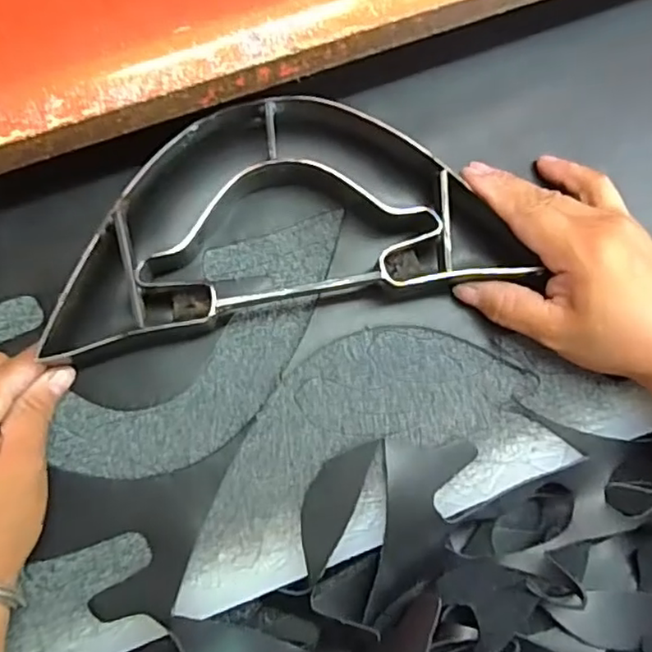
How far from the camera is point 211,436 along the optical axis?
1.107 feet

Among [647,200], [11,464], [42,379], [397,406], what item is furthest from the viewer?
[647,200]

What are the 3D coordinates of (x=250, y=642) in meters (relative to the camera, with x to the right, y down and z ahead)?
(-0.040, 0.168, 0.330)

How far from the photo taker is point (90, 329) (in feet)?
1.081

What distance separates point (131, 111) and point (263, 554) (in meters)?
0.234

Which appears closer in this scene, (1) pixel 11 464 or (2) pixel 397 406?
(1) pixel 11 464

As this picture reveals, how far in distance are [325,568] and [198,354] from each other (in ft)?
0.438

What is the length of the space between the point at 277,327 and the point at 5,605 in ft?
0.605

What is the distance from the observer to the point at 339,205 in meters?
0.366

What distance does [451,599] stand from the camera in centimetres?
33.8

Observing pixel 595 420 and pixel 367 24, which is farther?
pixel 595 420

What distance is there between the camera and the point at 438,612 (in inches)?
13.23

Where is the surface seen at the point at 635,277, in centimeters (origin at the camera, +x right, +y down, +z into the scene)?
(15.5, -2.4, 31.0)

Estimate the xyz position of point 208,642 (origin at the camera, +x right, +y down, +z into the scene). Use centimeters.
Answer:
(-6.1, 16.3, 32.0)

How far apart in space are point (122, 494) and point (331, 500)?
0.113m

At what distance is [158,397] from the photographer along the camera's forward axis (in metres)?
0.339

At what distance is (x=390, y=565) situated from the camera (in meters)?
0.338

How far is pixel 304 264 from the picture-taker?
359 mm

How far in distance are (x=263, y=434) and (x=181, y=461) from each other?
0.046m

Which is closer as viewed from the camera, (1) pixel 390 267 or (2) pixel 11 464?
(2) pixel 11 464

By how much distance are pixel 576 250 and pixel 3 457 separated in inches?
11.44

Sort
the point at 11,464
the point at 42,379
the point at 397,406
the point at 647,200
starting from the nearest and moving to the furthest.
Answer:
the point at 11,464 < the point at 42,379 < the point at 397,406 < the point at 647,200

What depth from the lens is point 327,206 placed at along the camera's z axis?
1.197ft
